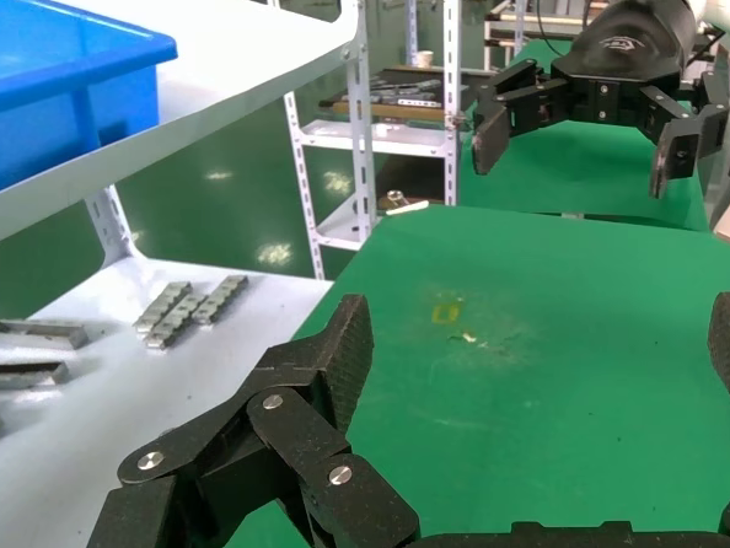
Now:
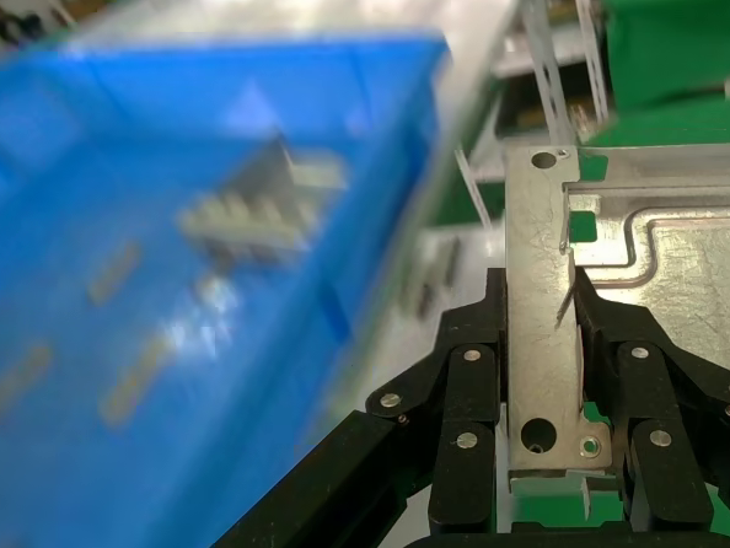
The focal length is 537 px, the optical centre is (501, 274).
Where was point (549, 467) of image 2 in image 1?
moved
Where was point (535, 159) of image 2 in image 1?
moved
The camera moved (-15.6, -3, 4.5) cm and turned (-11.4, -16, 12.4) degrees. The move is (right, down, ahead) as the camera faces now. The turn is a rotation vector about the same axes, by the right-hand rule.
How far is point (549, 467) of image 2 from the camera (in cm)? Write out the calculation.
In image 1: it moved, so can't triangulate
Depth by eye ≈ 12.8 cm
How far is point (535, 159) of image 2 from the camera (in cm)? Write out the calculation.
In image 1: it moved, so can't triangulate
Depth by eye ≈ 18.6 cm
